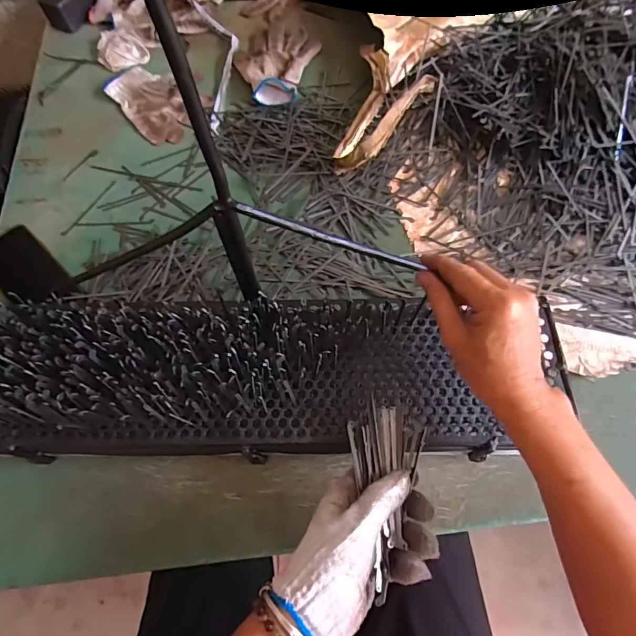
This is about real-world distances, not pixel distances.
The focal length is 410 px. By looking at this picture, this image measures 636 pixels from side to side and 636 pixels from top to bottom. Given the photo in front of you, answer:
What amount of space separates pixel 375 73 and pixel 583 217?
364mm

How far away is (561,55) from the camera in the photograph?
58.5 centimetres

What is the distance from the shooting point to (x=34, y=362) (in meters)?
0.365

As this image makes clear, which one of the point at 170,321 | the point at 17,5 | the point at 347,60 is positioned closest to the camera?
the point at 170,321

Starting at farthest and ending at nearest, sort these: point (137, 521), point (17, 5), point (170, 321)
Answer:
point (17, 5), point (137, 521), point (170, 321)

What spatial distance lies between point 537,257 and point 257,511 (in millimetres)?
447

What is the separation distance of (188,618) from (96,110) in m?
0.730

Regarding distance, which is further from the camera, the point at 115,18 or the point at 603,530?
the point at 115,18

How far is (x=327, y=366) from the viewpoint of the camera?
1.293 feet

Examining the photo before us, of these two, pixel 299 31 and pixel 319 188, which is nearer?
pixel 319 188

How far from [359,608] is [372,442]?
11.7 cm

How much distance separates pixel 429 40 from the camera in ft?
2.073

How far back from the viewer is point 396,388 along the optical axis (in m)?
0.385

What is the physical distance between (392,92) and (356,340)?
1.440ft

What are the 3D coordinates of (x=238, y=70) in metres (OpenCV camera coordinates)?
(-0.131, -0.412, 0.689)

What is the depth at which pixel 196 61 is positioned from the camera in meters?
0.722

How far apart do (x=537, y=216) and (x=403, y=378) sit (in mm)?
324

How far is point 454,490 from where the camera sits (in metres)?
0.426

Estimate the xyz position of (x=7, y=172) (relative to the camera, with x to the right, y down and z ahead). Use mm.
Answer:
(-469, -221, 627)

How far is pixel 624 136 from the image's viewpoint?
0.555 meters

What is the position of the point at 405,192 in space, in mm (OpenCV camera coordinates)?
(124, -178, 588)

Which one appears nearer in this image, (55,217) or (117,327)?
(117,327)

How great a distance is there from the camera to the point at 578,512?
0.875 feet
